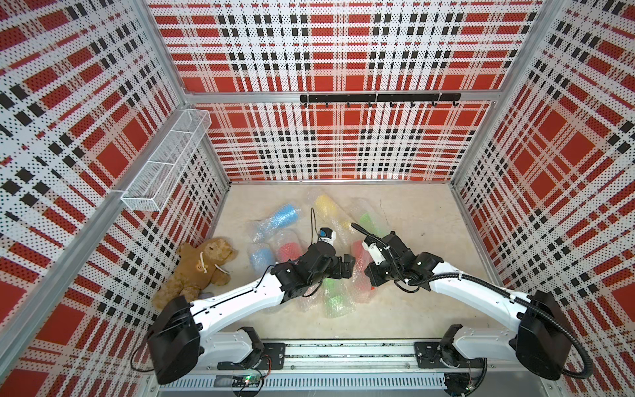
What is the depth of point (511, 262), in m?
0.909
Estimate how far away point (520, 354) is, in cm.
44.7
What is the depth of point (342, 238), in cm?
96.7
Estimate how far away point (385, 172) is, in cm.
127.2
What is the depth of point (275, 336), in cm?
79.1
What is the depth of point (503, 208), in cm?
94.5
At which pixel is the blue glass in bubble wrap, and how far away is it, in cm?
(287, 213), 101.0 cm
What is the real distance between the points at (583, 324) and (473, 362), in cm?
30.2
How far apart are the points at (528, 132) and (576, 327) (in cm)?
60.3
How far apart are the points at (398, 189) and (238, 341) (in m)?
0.953
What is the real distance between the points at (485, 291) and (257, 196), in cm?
98.6
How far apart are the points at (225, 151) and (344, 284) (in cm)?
80.3
